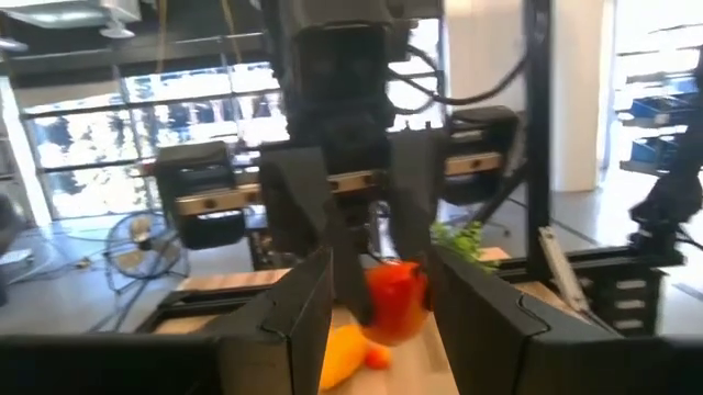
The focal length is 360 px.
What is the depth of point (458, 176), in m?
0.20
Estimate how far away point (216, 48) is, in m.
4.01
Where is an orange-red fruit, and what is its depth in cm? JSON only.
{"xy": [397, 281], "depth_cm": 11.5}
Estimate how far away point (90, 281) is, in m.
3.14
